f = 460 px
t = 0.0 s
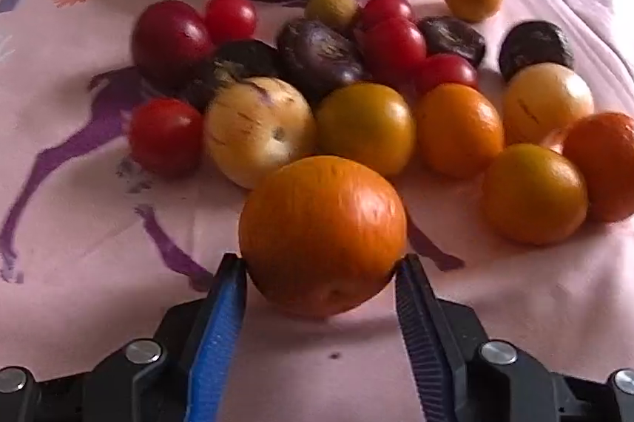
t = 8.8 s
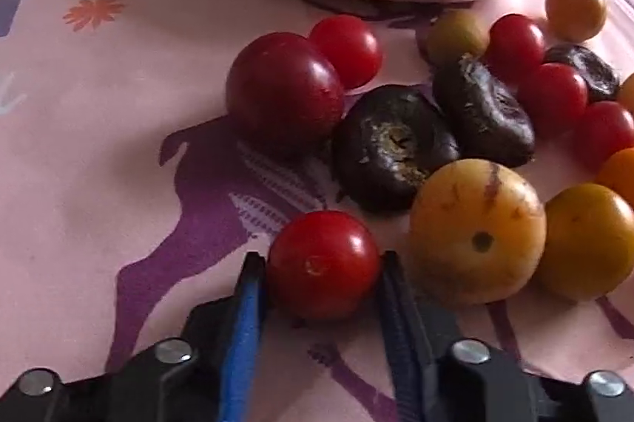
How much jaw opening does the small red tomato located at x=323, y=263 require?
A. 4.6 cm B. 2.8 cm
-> B
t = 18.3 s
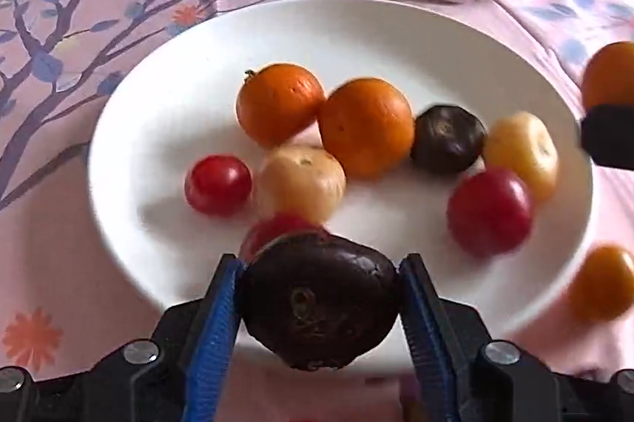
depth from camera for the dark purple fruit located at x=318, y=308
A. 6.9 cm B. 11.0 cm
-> B
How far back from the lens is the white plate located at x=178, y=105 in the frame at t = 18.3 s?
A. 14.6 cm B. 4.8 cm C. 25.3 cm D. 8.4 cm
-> C
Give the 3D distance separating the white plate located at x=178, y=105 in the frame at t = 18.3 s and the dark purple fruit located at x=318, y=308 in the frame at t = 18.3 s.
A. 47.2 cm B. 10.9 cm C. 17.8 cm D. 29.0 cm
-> C
